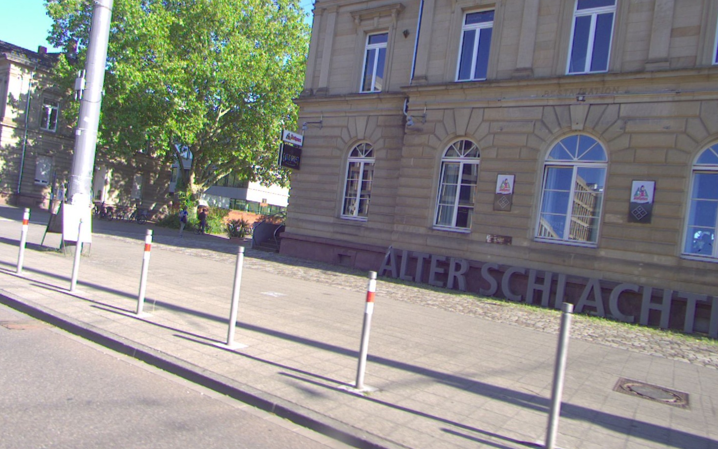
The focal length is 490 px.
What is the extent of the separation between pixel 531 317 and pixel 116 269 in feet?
29.7

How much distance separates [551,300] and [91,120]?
40.4ft

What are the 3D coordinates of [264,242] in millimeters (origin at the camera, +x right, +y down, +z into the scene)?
(-3950, 713, 20481)

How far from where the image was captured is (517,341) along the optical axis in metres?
7.72

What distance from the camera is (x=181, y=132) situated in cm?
3324

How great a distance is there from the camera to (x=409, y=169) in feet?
50.6

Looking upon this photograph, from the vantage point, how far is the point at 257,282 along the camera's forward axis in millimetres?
11042

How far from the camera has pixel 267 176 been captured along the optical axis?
45.8 meters

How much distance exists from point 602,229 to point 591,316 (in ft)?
6.96

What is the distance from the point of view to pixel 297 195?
18828 mm

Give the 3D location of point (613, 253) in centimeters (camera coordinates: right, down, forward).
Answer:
(636, 69, 1184)

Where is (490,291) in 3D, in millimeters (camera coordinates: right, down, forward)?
(3653, 1798, 13344)

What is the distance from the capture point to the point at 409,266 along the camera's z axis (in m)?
15.1

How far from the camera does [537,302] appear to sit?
12713 mm

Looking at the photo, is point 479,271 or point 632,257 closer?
point 632,257

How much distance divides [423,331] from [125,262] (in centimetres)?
797

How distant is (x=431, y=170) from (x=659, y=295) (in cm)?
697

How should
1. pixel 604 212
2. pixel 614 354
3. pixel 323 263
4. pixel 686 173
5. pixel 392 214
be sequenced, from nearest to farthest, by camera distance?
pixel 614 354
pixel 686 173
pixel 604 212
pixel 392 214
pixel 323 263

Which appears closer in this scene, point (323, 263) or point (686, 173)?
point (686, 173)

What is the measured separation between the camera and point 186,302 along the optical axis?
26.0 feet

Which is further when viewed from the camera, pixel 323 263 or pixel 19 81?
pixel 19 81

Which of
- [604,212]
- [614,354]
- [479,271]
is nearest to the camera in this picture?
[614,354]

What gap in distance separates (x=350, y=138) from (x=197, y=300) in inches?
416
